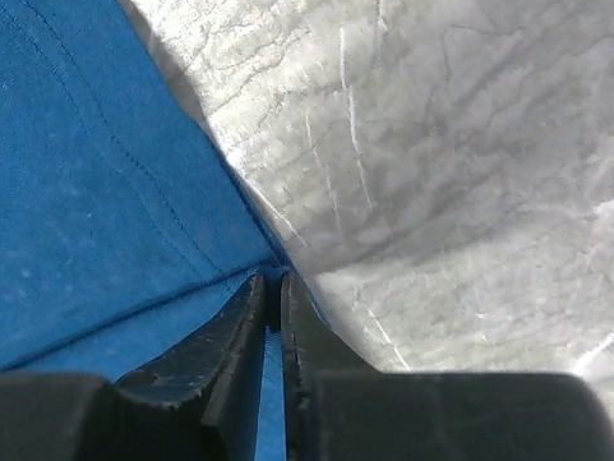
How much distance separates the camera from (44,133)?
0.438 ft

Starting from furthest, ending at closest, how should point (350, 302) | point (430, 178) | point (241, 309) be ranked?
point (350, 302) > point (430, 178) > point (241, 309)

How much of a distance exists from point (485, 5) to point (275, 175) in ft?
0.221

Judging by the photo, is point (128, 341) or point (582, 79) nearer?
point (582, 79)

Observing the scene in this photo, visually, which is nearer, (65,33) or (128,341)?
(65,33)

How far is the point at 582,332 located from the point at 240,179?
122mm

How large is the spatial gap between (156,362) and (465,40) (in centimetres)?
10.1

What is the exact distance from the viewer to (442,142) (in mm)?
135

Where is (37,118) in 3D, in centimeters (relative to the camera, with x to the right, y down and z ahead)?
(-7.2, -3.0, 13.1)

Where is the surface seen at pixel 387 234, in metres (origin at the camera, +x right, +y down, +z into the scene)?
(0.024, 0.001, 0.150)

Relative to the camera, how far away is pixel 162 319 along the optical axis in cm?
16.6

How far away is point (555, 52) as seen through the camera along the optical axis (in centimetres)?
12.3

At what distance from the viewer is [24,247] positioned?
151mm

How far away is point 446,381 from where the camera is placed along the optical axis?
0.113 ft

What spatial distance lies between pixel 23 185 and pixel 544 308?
163 mm

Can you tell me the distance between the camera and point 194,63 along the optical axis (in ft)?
0.414

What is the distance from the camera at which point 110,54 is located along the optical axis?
124mm

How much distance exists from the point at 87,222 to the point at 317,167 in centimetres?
7.0

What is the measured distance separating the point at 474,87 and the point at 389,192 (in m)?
0.035

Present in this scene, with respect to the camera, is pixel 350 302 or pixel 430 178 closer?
pixel 430 178

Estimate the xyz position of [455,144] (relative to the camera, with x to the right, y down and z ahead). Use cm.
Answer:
(4.0, -2.3, 13.5)

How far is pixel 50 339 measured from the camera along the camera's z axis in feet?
0.564

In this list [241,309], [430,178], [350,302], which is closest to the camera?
[241,309]
